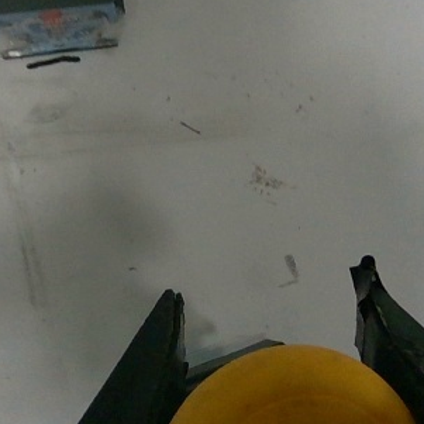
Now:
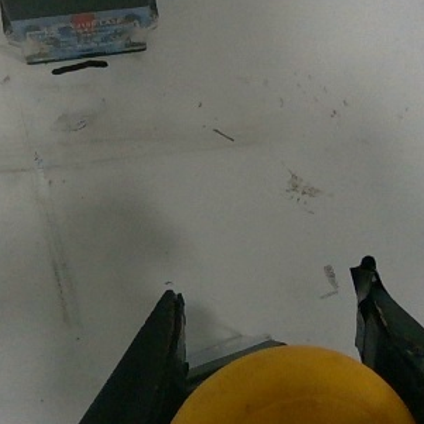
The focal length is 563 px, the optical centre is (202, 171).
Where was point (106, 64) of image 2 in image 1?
[78, 59]
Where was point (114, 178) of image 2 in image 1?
[84, 167]
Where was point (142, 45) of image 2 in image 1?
[114, 41]
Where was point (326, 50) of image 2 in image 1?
[294, 46]
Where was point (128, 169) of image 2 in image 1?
[97, 160]
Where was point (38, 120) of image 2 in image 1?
[12, 112]
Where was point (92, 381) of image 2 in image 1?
[56, 360]
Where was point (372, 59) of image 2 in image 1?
[339, 56]
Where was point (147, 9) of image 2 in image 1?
[112, 5]
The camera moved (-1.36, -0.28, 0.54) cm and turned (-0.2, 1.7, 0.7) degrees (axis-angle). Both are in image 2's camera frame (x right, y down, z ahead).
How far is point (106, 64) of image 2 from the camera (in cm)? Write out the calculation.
Match in image 1: (78, 59)
Lens distortion: small
With the camera's turn undone = (78, 59) rotated by (0.2, -1.7, -0.7) degrees = (59, 58)
Parallax in x = 59 - 106 = -47 px
Pixels from centre = 59 - 202 = -143 px
Depth = (focal length * move right - pixels from centre * move ahead) / parallax = (563 * (-1.36) - (-143) * 0.54) / (-47) = (-765.68 - (-77.22)) / (-47) = -688.46 / (-47) = 14.6 cm
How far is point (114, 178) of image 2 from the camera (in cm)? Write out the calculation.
Match in image 1: (84, 167)
Lens distortion: small
With the camera's turn undone = (84, 167) rotated by (0.2, -1.7, -0.7) degrees = (66, 167)
Parallax in x = 66 - 114 = -48 px
Pixels from centre = 66 - 202 = -136 px
Depth = (focal length * move right - pixels from centre * move ahead) / parallax = (563 * (-1.36) - (-136) * 0.54) / (-48) = (-765.68 - (-73.44)) / (-48) = -692.24 / (-48) = 14.4 cm
